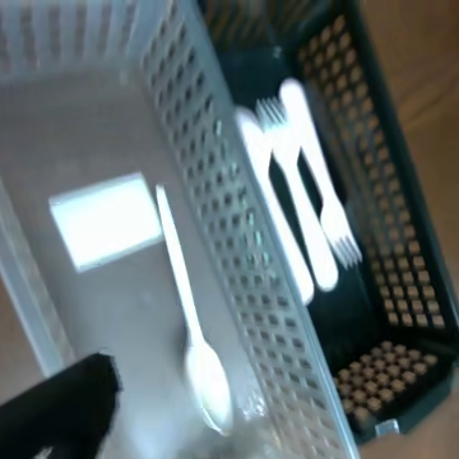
Input: If I wanted my jaws lined up with the white label, how far would I slide sideways, in millimeters? Use a full sentence.
Output: Taken left-right from the claw, the white label is located 119 millimetres to the left.
Input: fingertips to the white label, forward component along the approach axis only, in millimeters? Use a full sentence.
Output: The remaining forward travel before the fingers are even with the white label is 174 millimetres.
